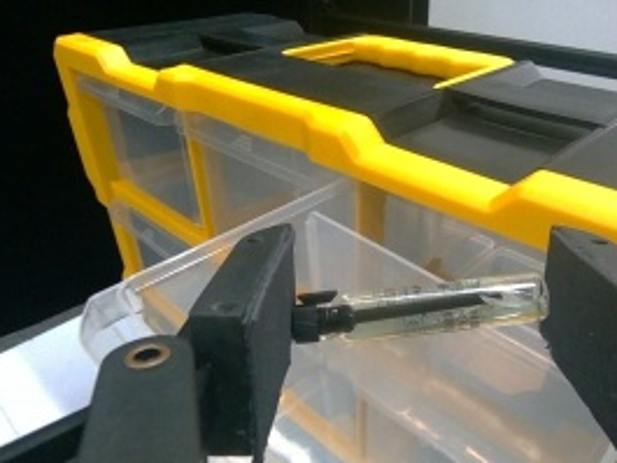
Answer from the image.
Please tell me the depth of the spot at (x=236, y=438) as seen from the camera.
7.3 cm
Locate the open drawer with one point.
(x=187, y=266)
